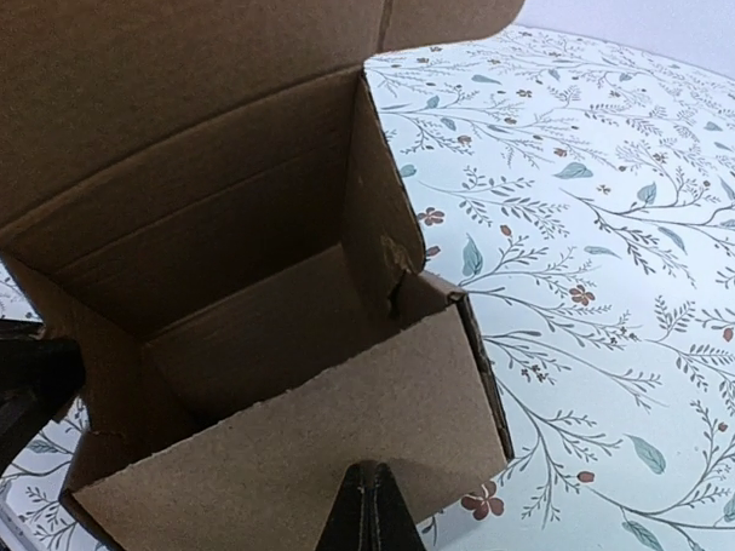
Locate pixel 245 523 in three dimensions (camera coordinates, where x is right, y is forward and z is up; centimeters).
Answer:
(-3.1, 8.9, -6.3)

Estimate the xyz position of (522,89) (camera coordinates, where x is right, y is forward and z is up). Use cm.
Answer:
(15.3, 35.9, 18.3)

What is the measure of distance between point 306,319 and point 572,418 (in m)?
0.133

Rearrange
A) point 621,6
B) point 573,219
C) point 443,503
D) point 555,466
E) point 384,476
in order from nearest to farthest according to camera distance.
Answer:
point 384,476 < point 443,503 < point 555,466 < point 573,219 < point 621,6

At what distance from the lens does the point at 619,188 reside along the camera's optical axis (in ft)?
0.855

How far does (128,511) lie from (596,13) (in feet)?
2.179

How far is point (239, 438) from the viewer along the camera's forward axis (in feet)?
0.278

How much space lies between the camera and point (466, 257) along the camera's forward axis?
0.236 meters

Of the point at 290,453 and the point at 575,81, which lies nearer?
the point at 290,453

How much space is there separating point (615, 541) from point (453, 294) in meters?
0.144

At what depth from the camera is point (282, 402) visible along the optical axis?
8.6 centimetres

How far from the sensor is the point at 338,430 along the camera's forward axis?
0.299 feet

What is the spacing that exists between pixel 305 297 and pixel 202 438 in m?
0.110

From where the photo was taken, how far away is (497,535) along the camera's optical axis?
0.142 metres

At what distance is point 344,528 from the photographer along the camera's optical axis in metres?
0.066

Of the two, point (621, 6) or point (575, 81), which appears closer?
point (575, 81)

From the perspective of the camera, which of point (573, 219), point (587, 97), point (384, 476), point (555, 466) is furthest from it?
point (587, 97)

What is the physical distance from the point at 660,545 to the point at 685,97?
46.2 cm

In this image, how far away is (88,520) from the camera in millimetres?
75

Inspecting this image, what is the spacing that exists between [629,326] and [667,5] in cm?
50.6

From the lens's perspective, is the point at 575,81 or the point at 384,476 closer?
the point at 384,476

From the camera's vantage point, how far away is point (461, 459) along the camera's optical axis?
0.338 feet

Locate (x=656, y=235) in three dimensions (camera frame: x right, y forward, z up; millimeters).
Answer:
(195, 230, 26)
